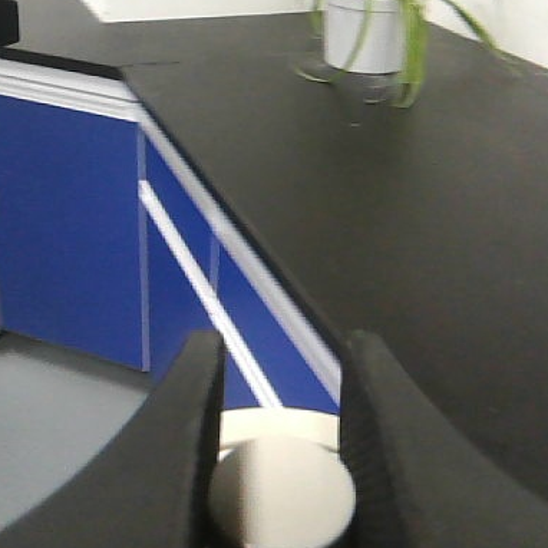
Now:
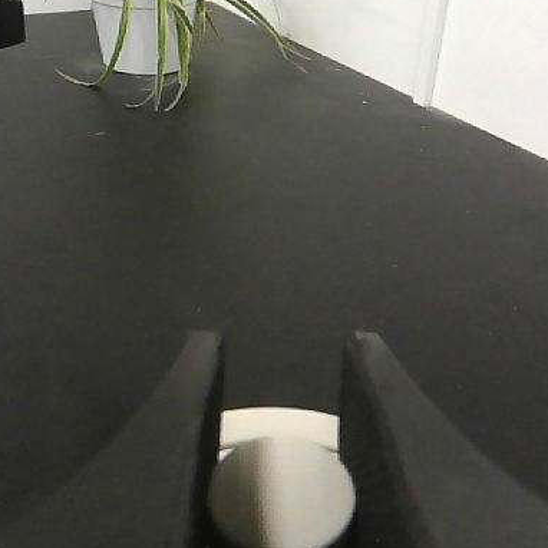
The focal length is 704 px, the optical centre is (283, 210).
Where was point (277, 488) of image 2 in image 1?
moved
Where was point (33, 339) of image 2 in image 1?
[395, 298]
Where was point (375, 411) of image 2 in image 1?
on the gripper
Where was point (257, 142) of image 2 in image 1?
[505, 139]
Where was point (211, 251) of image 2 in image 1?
[512, 234]
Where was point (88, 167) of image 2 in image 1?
[362, 154]
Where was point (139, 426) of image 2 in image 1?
on the gripper
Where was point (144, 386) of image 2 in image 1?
[512, 344]
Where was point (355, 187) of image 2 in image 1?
out of view
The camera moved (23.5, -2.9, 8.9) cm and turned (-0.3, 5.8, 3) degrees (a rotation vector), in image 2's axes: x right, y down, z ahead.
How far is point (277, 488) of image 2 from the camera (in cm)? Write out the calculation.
Match in image 1: it moved, so can't triangulate
Estimated depth ≈ 9.4 cm
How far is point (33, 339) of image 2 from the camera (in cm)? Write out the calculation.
Match in image 1: (395, 298)
Lens distortion: small
Corrected for the turn = (395, 298) rotated by (0.3, -5.8, -3) degrees = (327, 289)
Parallax in x = 327 - 33 = 294 px
Pixels from centre = 327 - 283 = 44 px
Depth = (focal length × move right - pixels from centre × move ahead) / parallax = (704 × 23.5 - 44 × 8.9) / 294 = (16544 - 391.6) / 294 = 16152.4 / 294 = 54.9 cm
